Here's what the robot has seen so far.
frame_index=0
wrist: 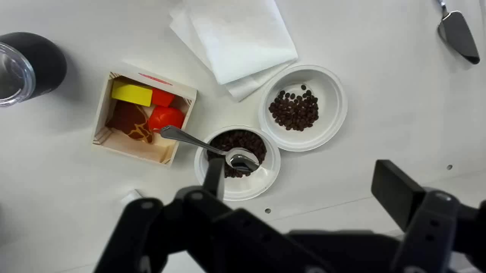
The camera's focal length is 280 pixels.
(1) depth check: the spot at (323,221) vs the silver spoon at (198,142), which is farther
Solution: The spot at (323,221)
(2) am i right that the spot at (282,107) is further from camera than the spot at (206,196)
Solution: Yep
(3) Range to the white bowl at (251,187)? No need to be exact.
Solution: 55 centimetres
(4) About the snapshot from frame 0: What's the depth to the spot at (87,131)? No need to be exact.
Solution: 49 centimetres
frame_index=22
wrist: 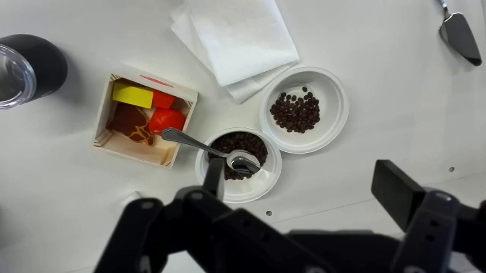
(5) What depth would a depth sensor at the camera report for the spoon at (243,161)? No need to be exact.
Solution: 52 centimetres
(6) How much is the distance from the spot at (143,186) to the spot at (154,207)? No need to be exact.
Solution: 48 centimetres
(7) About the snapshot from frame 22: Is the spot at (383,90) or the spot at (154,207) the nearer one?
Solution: The spot at (154,207)
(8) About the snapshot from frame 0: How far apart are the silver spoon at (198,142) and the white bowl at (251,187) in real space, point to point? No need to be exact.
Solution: 16 centimetres
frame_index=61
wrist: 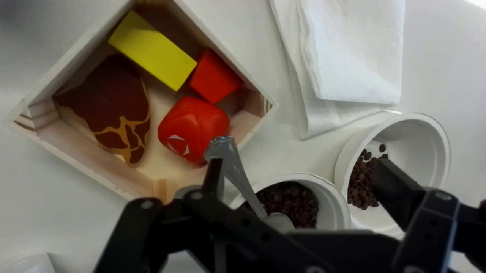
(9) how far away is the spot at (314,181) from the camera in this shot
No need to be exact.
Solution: 27 centimetres
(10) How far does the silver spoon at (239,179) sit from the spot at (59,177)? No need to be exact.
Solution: 16 centimetres
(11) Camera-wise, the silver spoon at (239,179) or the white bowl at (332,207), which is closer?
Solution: The silver spoon
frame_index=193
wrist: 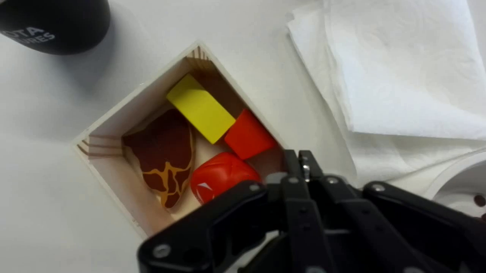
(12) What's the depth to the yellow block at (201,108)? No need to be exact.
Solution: 24 centimetres
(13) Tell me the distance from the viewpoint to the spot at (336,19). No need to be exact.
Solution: 26 centimetres
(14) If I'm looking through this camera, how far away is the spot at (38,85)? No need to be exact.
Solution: 28 centimetres
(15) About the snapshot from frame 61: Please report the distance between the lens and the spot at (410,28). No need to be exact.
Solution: 33 centimetres
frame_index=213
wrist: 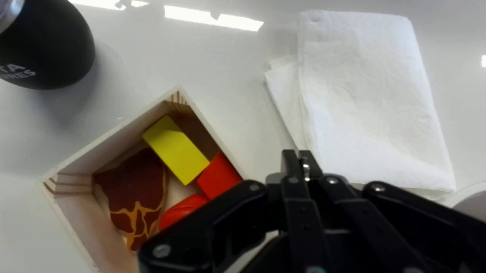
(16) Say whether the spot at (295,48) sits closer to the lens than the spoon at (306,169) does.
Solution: Nope
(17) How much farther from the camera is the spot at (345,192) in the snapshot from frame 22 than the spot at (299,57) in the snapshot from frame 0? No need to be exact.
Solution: 13 centimetres
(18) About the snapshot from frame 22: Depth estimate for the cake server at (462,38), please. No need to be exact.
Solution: 50 centimetres
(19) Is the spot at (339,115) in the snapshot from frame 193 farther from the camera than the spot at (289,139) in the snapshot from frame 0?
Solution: Nope
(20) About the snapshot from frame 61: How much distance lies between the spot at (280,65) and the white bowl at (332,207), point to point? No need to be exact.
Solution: 16 centimetres
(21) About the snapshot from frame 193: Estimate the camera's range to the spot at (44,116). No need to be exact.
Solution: 28 centimetres
